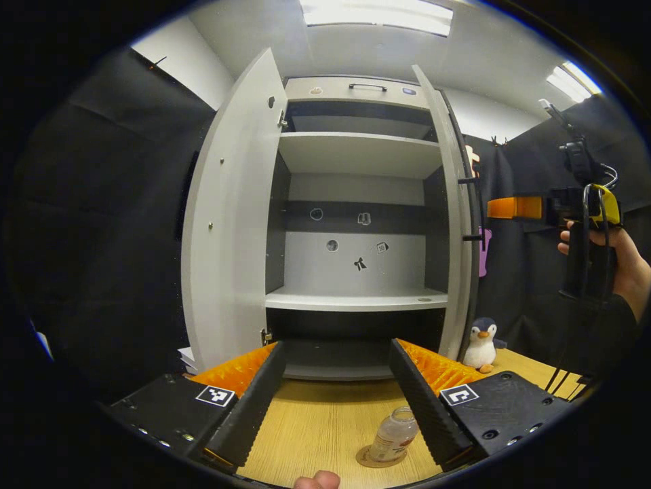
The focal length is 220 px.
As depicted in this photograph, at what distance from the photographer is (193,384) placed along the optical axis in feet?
0.219

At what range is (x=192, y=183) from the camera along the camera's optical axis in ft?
0.634

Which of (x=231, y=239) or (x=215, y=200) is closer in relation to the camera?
(x=215, y=200)

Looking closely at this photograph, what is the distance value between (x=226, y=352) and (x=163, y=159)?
0.912 meters

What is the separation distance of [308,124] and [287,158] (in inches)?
6.47

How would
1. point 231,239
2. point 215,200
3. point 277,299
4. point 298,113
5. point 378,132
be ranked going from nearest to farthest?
point 215,200
point 231,239
point 277,299
point 298,113
point 378,132

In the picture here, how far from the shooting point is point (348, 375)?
40.9 cm

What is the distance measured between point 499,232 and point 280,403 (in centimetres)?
118.9

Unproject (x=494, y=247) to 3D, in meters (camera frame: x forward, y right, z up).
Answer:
(0.813, 0.811, -0.014)

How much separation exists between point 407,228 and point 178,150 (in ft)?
3.468

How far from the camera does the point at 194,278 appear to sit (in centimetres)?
19.1

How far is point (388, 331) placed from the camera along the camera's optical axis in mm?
655

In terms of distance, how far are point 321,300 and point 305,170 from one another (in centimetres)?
47.4

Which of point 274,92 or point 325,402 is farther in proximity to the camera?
point 325,402

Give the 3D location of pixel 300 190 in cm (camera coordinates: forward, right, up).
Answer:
(69.8, -8.4, 20.3)

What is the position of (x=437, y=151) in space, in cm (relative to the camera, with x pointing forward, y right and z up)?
(47.4, 29.3, 28.3)

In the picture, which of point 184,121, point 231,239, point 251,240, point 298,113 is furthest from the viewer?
point 184,121

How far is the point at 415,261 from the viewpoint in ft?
2.247

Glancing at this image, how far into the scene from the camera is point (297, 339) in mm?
620

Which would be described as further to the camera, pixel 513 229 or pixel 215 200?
pixel 513 229

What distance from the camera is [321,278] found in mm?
684

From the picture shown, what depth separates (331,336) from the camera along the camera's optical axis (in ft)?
2.142

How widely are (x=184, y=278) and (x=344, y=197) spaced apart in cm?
59.1
